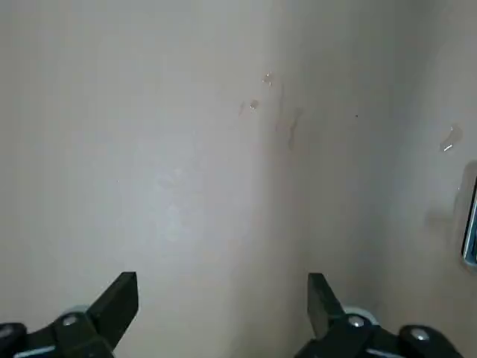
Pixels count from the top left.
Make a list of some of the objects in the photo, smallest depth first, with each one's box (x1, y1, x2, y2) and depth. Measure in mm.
- shiny metal object: [262, 72, 274, 87]; 521 mm
- shiny metal object: [440, 124, 463, 152]; 542 mm

